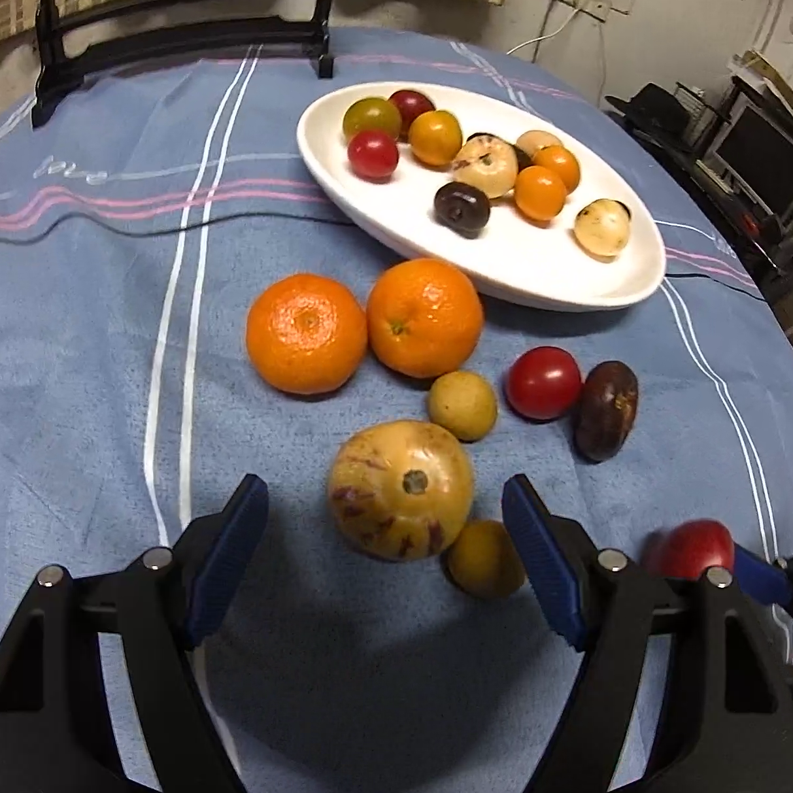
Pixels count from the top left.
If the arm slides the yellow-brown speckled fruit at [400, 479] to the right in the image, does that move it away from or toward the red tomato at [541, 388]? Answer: toward
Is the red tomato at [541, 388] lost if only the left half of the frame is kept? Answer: yes
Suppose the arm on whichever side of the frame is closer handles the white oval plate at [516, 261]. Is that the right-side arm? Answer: yes
